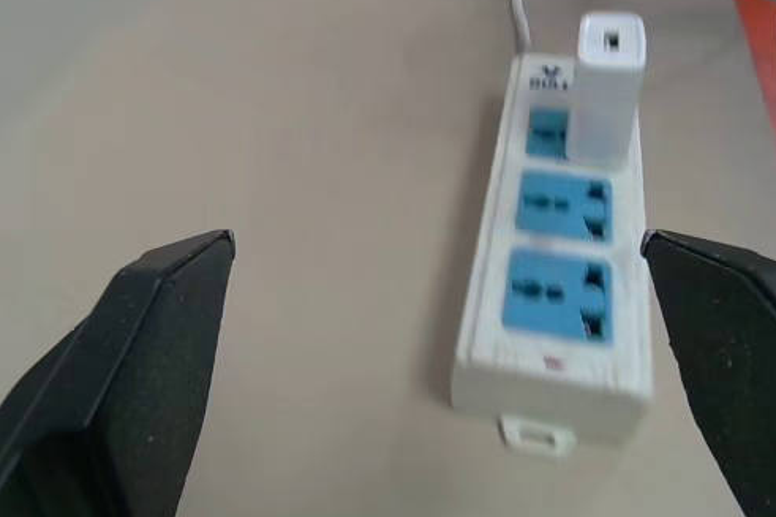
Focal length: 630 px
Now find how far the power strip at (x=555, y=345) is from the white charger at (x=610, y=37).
10.9 cm.
